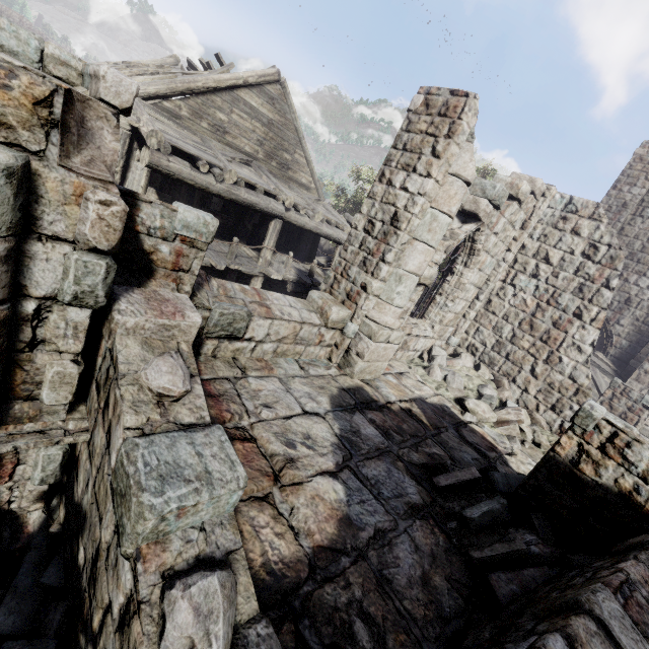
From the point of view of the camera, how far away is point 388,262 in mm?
6188

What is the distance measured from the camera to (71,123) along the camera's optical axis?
2.14 m

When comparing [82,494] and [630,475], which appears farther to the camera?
[630,475]

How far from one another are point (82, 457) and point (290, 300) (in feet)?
13.1

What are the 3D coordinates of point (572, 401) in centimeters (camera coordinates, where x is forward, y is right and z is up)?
(848, 648, -200)

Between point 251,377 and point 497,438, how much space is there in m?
5.88

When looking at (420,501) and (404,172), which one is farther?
(404,172)

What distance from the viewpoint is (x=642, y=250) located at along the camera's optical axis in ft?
49.6

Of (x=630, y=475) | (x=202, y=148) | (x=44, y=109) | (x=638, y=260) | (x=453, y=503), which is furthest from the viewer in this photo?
(x=638, y=260)

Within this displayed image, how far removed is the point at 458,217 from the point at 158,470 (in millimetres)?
8252

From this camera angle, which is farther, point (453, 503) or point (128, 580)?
point (453, 503)

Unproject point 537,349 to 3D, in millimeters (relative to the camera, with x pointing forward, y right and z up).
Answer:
(9141, 6013, -700)

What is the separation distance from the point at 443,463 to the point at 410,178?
4916 millimetres

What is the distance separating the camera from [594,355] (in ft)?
51.5

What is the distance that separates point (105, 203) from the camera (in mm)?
2326

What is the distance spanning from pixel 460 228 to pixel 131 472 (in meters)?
8.12

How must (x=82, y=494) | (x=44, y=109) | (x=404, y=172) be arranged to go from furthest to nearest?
(x=404, y=172), (x=82, y=494), (x=44, y=109)

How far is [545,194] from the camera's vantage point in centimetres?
913

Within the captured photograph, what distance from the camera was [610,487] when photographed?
3.70 m

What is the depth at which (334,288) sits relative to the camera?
7.06 metres

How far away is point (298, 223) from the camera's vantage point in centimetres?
1232

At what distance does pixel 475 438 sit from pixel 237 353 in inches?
206

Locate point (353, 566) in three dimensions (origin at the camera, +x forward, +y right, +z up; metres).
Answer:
(3.07, 0.27, -2.29)
